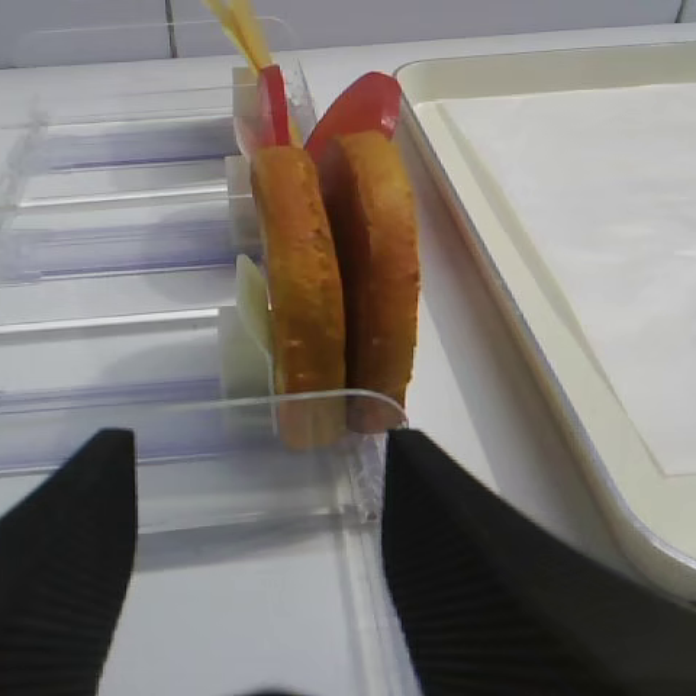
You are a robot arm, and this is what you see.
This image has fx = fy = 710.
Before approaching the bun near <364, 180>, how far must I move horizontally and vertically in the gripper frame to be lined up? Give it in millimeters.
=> right 31 mm, then up 31 mm
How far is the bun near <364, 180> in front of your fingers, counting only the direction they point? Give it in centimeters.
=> 10.1 cm
